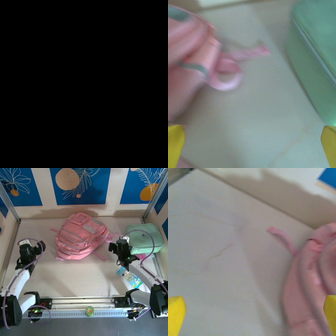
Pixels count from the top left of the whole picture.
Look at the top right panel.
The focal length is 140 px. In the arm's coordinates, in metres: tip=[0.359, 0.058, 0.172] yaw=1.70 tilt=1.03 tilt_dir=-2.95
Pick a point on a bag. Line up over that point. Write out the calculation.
Bag: pixel (174, 66)
Where the gripper would land: (261, 153)
Gap right in the picture ≈ -0.135 m
Gap up in the picture ≈ 0.120 m
Picture right, in the arm's axes = (cos(yaw), sin(yaw)) = (cos(1.70), sin(1.70)) = (-0.129, 0.992)
Picture up, in the arm's axes = (-sin(yaw), cos(yaw)) = (-0.992, -0.129)
Move = gap right × picture right + gap up × picture up = -0.135 × (-0.129, 0.992) + 0.120 × (-0.992, -0.129) = (-0.102, -0.149) m
Target = tip + move = (0.359, 0.058) + (-0.102, -0.149) = (0.257, -0.091) m
Length of the move = √((-0.102)² + (-0.149)²) = 0.181 m
Lined up before moving (within 0.02 m)? 0.181 ≥ 0.02, so no
